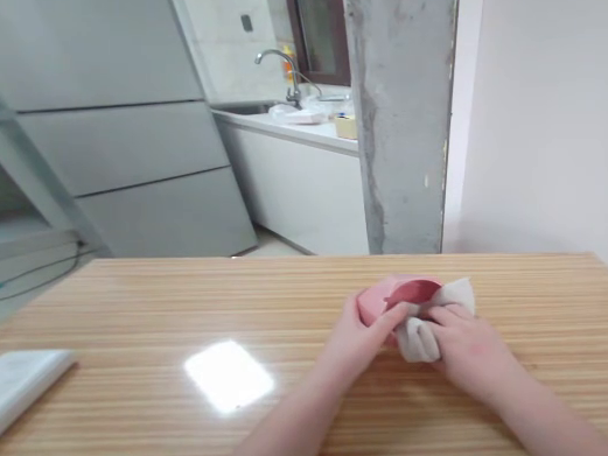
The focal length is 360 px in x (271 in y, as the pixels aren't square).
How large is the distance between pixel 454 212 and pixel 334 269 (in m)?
0.357

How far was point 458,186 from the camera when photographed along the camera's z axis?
2.355 feet

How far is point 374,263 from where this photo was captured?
610mm

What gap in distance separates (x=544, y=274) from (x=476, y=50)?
0.500 m

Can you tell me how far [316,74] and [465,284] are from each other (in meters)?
2.063

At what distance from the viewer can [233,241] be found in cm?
185.2

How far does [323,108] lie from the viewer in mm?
1336

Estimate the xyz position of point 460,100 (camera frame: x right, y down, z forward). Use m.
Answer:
(0.269, -0.300, 0.586)

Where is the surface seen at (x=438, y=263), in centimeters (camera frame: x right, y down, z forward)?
(22.2, 8.0, 57.1)

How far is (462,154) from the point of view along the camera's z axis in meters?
0.671

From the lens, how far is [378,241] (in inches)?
40.11

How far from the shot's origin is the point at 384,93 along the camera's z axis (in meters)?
0.707

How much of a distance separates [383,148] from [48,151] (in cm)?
112.5

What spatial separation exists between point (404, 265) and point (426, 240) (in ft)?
0.892

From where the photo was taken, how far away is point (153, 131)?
1.476 m

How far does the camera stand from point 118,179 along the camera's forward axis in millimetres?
1521

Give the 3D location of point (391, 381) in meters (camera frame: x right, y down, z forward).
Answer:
(0.093, 0.218, 0.377)
